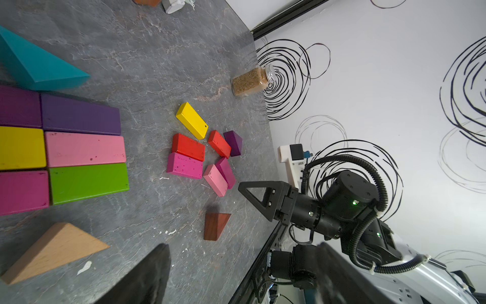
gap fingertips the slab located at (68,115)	19.0 cm
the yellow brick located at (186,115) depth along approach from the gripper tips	22.1 cm
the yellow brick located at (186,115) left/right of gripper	Left
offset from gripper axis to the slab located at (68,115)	Left by 15.9 cm; up by 4.7 cm
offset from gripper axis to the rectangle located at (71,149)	Left by 15.4 cm; up by 2.2 cm
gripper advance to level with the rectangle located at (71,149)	7.8 cm
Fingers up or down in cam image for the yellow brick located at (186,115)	Up
